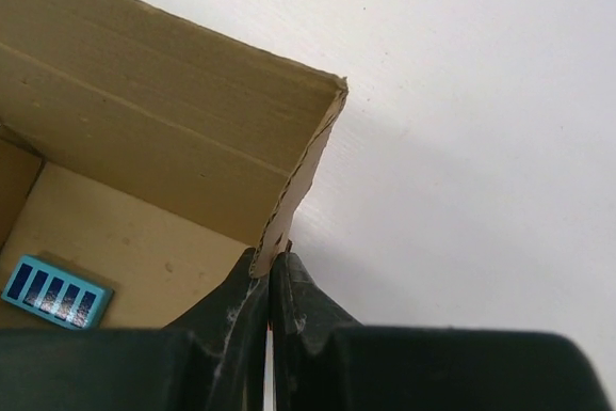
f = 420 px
(1) will need to grip the blue block, how wide is it
Report lengths in cm.
Solution: 3.0 centimetres.
(2) farther from camera: the blue block or the brown cardboard paper box?
Solution: The blue block.
(3) how far apart the blue block at (x=65, y=299) and the brown cardboard paper box at (x=156, y=147)
Report lengths in cm.
Solution: 12.9 centimetres.
(4) How long is the blue block? Report lengths in cm.
Solution: 5.8 centimetres.
